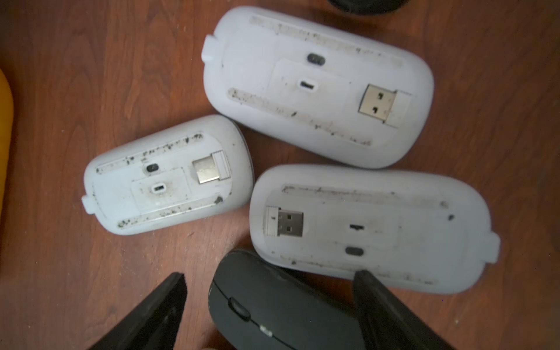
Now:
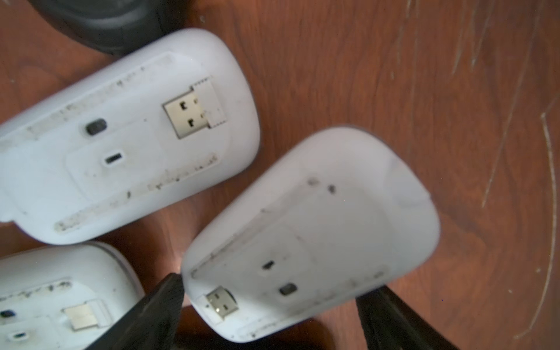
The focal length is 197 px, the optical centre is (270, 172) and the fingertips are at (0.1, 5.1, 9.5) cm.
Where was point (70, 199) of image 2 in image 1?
[257, 82]
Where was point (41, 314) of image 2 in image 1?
[177, 166]
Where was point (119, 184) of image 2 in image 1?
[294, 103]
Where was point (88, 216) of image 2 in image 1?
[256, 103]
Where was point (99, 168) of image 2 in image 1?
[293, 83]
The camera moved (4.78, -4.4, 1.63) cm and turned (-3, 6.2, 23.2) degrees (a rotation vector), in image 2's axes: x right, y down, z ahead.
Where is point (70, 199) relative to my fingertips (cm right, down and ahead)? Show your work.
Match in image 1: (257, 82)
Lens distortion: small
With the camera's turn undone = (257, 82) rotated by (3, -6.2, -23.2) degrees = (197, 85)
Disparity in x = 197 - 70 = 127 px
Pixels from centre = 197 - 270 = -73 px
Depth = (focal length * move right - pixels from centre * move ahead) / disparity = (197 * 4.78 - (-73) * 1.63) / 127 = (941.66 - (-118.99)) / 127 = 1060.65 / 127 = 8.4 cm
Right of the camera = (x - centre x) * depth / focal length = (70 - 270) * 8.4 / 197 = -8.5 cm
Down from the camera = (y - centre y) * depth / focal length = (199 - 172) * 8.4 / 197 = 1.2 cm
Offset = (right, down, depth) - fingertips = (-8.5, 1.2, 8.4) - (0.1, 5.1, 9.5) = (-8.6, -3.9, -1.1) cm
Would closing now pinch that exact spot? no
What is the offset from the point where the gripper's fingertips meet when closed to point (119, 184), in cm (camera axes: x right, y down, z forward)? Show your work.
Match in image 1: (294, 103)
Lens distortion: small
With the camera's turn undone = (294, 103) rotated by (3, -6.2, -23.2) degrees = (242, 92)
Disparity in x = 242 - 119 = 123 px
Pixels from centre = 242 - 270 = -28 px
Depth = (focal length * move right - pixels from centre * move ahead) / disparity = (197 * 4.78 - (-28) * 1.63) / 123 = (941.66 - (-45.64)) / 123 = 987.3 / 123 = 8.0 cm
Right of the camera = (x - centre x) * depth / focal length = (119 - 270) * 8.0 / 197 = -6.1 cm
Down from the camera = (y - centre y) * depth / focal length = (184 - 172) * 8.0 / 197 = 0.5 cm
Offset = (right, down, depth) - fingertips = (-6.1, 0.5, 8.0) - (0.1, 5.1, 9.5) = (-6.2, -4.6, -1.5) cm
Would closing now pinch that exact spot? no
